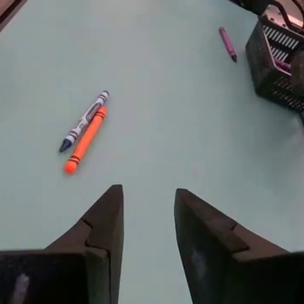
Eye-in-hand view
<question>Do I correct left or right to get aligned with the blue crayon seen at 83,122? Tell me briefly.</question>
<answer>It's left for the blue crayon seen at 83,122.</answer>
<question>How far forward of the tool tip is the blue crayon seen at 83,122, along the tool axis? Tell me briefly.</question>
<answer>I'd say 0.154 m.</answer>
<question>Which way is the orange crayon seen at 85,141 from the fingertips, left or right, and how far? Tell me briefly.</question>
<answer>Something like 0.048 m left.</answer>
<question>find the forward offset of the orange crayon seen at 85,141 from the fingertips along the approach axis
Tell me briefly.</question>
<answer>Approx. 0.137 m.</answer>
